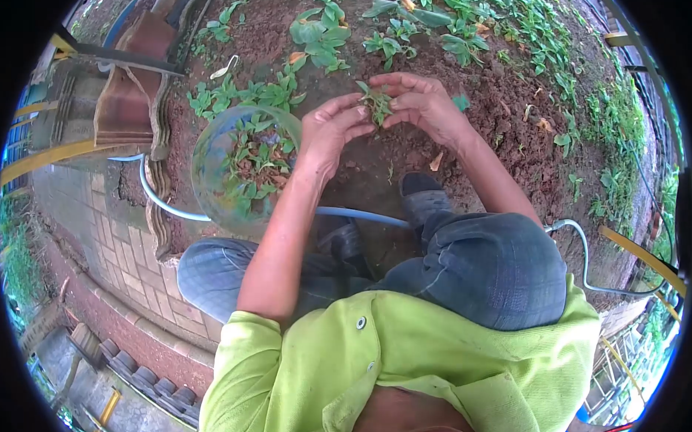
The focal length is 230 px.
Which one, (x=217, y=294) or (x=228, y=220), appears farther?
(x=228, y=220)

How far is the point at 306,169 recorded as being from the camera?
264mm

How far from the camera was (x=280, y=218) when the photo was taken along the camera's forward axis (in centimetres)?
26.8

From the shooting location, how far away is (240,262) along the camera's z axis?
29.4cm

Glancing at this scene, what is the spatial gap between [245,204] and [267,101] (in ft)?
0.763

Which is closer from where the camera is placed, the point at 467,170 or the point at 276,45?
the point at 467,170

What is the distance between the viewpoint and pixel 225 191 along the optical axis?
469 millimetres

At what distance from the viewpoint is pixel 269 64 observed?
410mm

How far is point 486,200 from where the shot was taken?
28.3 cm

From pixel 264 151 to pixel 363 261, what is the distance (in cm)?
33.9

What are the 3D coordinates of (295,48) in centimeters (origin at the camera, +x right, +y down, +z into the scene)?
(-11.2, -37.2, 39.5)

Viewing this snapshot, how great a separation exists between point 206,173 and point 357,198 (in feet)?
1.106

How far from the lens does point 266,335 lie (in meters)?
0.217

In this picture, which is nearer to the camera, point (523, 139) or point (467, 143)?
point (467, 143)

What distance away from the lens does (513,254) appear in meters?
0.118

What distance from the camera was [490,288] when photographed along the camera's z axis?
118mm

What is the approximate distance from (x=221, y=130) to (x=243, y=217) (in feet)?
0.641

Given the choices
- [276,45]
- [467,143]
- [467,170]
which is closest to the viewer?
[467,143]

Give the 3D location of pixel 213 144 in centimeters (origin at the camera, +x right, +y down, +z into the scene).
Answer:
(-28.0, -15.5, 40.6)

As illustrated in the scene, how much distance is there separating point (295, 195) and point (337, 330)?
160 millimetres

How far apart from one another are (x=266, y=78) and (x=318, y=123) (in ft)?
0.927

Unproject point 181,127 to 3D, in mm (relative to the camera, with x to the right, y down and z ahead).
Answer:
(-432, -239, 449)

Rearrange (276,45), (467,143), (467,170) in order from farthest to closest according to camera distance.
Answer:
(276,45)
(467,170)
(467,143)
